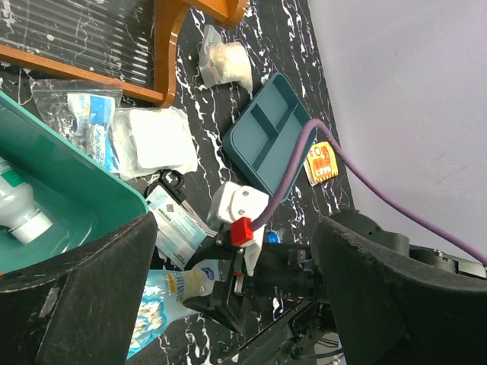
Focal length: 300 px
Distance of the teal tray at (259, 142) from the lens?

Approximately 53.1 cm

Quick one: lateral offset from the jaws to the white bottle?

Left: 18.2 cm

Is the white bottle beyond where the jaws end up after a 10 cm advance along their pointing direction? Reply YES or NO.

NO

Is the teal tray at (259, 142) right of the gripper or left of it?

Right

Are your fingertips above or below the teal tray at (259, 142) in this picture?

Below

